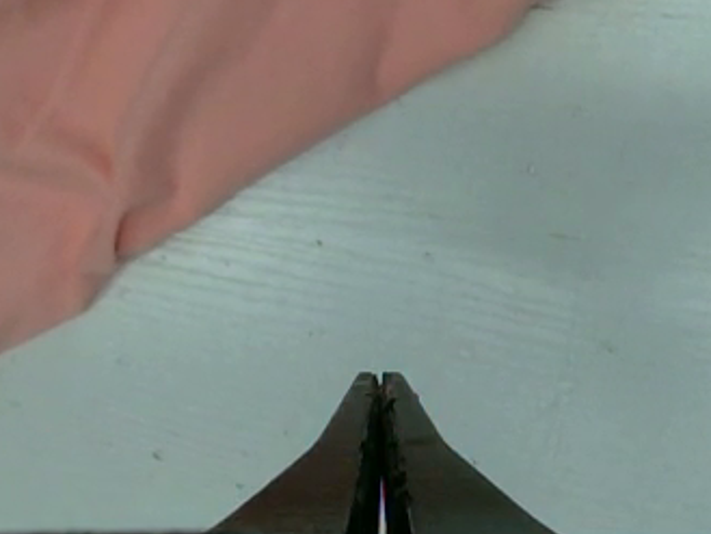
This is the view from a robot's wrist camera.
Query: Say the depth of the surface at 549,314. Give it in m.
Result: 0.25 meters
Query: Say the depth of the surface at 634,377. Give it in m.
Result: 0.24 meters
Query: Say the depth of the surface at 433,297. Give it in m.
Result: 0.25 meters
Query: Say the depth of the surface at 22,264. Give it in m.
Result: 0.29 meters
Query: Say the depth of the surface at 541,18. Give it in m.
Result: 0.23 meters
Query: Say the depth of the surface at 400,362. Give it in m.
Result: 0.26 meters
